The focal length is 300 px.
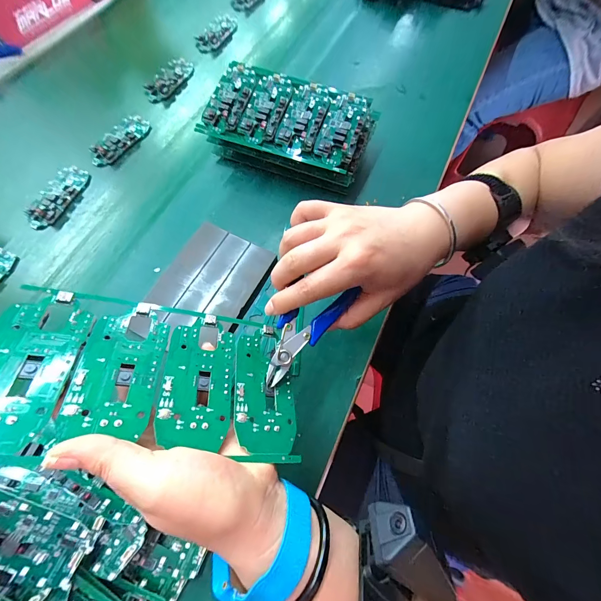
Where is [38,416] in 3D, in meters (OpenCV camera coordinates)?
(-0.140, 0.062, 0.161)

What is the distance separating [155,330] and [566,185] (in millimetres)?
367

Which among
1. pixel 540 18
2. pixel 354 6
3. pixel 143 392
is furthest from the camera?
pixel 540 18

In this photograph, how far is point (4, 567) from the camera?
0.20m

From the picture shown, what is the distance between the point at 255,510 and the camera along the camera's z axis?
0.16 meters

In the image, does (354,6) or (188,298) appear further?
(354,6)

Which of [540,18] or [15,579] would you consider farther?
[540,18]

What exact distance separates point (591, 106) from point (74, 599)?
1.69 m

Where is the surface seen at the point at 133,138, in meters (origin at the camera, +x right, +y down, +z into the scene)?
(-0.233, -0.226, 0.422)

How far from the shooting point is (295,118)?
35.7cm

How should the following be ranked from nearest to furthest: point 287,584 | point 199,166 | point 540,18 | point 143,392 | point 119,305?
point 287,584, point 143,392, point 119,305, point 199,166, point 540,18

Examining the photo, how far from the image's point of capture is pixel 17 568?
8.03 inches

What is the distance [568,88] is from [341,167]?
0.86 meters

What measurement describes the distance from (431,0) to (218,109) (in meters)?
0.48

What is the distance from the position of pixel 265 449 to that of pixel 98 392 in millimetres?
108

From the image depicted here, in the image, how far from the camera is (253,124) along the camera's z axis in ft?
1.17

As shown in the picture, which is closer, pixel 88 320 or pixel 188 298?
pixel 88 320

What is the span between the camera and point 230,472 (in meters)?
0.16

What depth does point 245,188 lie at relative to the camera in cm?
39.5

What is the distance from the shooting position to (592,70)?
73.1 centimetres

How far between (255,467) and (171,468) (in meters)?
0.06

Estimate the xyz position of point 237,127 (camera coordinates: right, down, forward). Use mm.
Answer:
(-74, -203, 356)

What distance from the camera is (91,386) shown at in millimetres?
180
